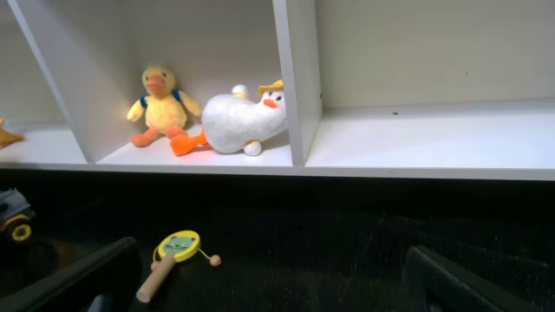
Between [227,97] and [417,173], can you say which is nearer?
[417,173]

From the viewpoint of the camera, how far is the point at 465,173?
282 mm

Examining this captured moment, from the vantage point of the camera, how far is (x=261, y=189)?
1.509 ft

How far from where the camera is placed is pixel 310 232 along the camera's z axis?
1.170 ft

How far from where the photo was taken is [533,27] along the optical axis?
0.376m

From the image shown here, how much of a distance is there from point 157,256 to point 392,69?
1.401ft

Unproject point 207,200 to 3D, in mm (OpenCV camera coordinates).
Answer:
(-109, 67, 454)

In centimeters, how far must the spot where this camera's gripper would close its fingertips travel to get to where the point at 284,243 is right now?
25.6

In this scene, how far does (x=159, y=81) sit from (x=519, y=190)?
53.5 centimetres

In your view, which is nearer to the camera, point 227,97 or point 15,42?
point 227,97

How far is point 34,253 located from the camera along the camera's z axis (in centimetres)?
39.9

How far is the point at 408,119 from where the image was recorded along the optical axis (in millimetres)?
406

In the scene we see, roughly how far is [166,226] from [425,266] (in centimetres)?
38.5

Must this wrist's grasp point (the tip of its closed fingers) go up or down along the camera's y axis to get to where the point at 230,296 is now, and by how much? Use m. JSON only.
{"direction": "down", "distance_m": 0.110}

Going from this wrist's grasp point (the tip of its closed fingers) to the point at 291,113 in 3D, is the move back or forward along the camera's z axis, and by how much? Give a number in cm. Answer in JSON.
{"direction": "forward", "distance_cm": 19.8}

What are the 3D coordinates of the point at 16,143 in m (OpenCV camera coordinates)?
(-0.516, -0.031, 0.561)

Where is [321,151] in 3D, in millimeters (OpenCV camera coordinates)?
(56, -9, 352)

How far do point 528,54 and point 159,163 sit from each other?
20.82 inches

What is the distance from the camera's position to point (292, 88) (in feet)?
0.935

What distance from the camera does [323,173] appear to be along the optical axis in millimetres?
320

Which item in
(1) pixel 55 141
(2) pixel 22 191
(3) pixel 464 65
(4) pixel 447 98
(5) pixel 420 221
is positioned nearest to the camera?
(5) pixel 420 221

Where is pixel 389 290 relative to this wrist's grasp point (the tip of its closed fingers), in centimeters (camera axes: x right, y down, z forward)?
(10.9, 9.7, 17.2)

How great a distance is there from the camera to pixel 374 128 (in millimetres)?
394

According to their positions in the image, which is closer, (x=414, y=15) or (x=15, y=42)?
(x=414, y=15)

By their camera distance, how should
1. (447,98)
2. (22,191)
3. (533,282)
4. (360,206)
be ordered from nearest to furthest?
(533,282)
(360,206)
(447,98)
(22,191)

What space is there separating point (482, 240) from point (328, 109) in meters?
0.285

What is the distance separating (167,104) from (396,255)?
1.290ft
